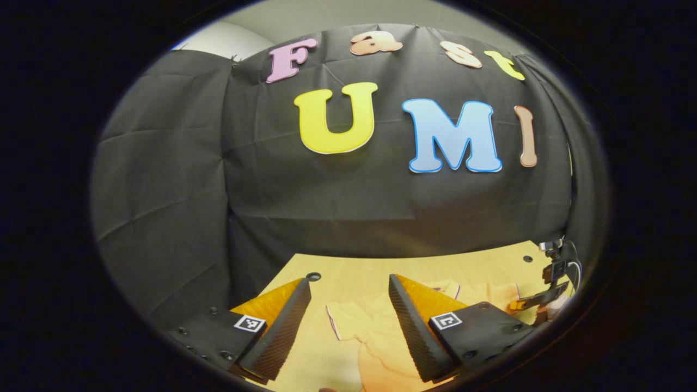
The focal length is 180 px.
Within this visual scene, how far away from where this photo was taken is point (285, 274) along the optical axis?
600 mm

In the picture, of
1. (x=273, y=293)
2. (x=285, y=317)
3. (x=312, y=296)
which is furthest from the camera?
(x=312, y=296)

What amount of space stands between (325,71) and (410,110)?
529mm

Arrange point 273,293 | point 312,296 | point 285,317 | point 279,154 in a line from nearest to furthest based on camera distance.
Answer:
point 285,317 → point 273,293 → point 312,296 → point 279,154

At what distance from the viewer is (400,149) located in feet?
2.10

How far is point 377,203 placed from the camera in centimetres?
66.6

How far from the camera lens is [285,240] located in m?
0.78

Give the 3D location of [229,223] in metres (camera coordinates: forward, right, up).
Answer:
(0.845, -0.695, -0.162)

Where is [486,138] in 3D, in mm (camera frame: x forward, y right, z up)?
(521, 590, 293)

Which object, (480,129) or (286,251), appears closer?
(480,129)

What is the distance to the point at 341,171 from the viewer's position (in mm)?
697

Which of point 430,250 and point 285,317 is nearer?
point 285,317

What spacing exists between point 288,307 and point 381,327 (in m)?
0.41

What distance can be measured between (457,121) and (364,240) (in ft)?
2.31

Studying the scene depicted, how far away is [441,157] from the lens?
0.59 meters

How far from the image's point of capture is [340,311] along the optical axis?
41.4 cm

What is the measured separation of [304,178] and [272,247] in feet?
1.44

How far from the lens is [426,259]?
615 millimetres

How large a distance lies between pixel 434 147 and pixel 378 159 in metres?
0.24

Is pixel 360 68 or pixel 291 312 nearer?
pixel 291 312

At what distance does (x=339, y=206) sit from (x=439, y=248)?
1.524 feet

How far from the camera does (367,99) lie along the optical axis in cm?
65.1

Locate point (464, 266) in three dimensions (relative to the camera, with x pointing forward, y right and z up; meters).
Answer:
(0.510, 0.448, -0.292)
